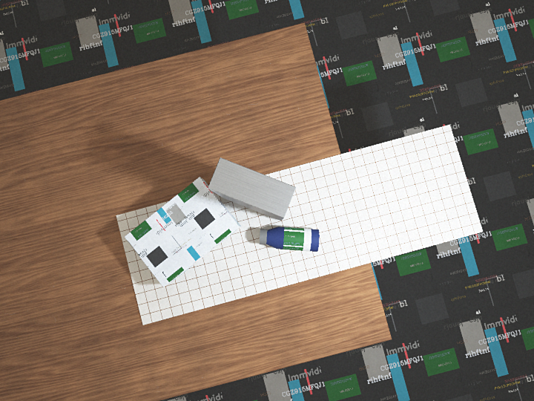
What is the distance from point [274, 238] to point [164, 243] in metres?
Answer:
0.199
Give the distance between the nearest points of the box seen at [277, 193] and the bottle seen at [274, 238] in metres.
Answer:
0.012
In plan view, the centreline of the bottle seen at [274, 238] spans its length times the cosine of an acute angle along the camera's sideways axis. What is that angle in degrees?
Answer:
4
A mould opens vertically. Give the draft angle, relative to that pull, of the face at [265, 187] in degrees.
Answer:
90
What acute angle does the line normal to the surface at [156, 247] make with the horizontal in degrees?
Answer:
90
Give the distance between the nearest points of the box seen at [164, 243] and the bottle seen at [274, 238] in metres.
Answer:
0.038
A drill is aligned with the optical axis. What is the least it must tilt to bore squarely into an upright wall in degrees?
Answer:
86
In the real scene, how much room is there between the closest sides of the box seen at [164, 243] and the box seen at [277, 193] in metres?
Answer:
0.007
